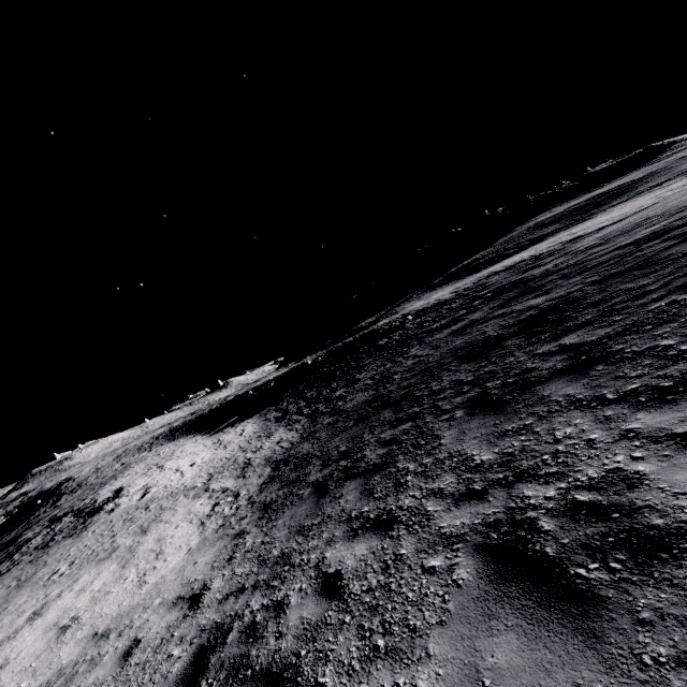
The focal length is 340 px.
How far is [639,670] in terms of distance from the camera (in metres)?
1.77

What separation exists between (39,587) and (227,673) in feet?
36.6

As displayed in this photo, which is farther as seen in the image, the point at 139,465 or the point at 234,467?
the point at 139,465

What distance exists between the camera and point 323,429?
46.3 feet

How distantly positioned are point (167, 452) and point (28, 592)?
22622 millimetres

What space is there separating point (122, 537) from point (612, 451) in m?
15.0

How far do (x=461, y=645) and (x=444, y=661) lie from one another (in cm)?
16

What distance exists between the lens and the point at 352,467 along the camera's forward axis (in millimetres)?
8023

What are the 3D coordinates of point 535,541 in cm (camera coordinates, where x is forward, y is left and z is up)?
(295, -165, -170)

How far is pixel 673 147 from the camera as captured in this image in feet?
203

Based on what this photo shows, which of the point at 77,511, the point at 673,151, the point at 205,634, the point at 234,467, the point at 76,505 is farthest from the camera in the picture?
the point at 673,151

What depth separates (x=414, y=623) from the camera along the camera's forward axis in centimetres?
291

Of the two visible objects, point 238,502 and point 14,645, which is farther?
point 238,502

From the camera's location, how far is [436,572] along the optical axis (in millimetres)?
3312

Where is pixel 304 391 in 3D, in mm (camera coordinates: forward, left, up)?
(27188, 3101, -3781)

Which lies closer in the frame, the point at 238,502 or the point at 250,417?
the point at 238,502

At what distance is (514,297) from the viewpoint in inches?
580

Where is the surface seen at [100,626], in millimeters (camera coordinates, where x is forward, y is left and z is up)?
(7191, 5090, -5922)

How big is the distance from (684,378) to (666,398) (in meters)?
0.41

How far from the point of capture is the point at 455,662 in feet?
7.81

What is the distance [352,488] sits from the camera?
6.82 meters

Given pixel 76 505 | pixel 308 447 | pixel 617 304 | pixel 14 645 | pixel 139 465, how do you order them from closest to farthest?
1. pixel 617 304
2. pixel 14 645
3. pixel 308 447
4. pixel 76 505
5. pixel 139 465

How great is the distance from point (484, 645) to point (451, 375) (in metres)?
8.02
